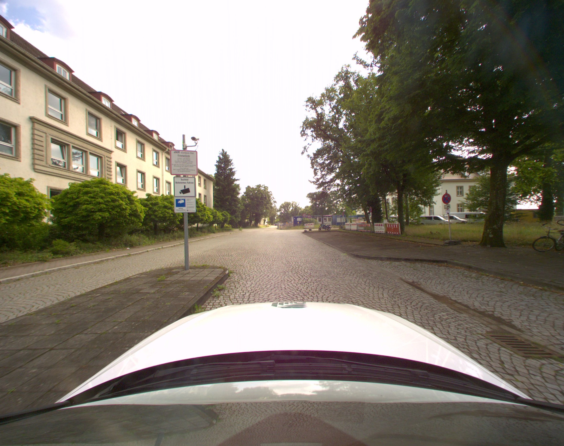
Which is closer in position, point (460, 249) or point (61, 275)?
point (61, 275)

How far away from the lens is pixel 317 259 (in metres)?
8.88

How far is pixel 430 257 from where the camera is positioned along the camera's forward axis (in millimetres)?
8028

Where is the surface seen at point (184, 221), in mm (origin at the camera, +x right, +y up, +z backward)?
(-11412, 35, -23777)

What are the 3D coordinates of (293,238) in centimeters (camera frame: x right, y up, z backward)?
(81, -169, -2157)

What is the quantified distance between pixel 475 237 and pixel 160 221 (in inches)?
923

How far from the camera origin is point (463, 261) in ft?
23.0

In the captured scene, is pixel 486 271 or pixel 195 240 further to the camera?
pixel 195 240

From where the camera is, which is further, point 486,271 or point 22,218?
point 22,218

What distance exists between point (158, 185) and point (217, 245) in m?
18.6

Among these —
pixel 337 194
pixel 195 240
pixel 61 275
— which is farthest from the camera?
pixel 337 194

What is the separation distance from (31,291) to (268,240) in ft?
49.6

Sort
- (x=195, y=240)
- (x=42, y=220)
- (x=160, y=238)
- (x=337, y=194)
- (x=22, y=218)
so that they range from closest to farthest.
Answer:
(x=22, y=218) → (x=42, y=220) → (x=160, y=238) → (x=195, y=240) → (x=337, y=194)

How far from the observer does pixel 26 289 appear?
5599 mm

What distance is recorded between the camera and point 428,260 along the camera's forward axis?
26.2 ft

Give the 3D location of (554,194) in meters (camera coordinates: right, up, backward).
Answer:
(31.49, 3.19, -24.73)

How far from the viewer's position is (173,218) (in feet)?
65.5

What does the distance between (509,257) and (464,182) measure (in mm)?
48541

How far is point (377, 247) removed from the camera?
1250 cm

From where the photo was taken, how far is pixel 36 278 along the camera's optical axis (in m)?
7.47

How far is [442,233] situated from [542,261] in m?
8.34

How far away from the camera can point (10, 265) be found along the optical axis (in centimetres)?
835

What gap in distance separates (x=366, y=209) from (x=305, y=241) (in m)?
19.9
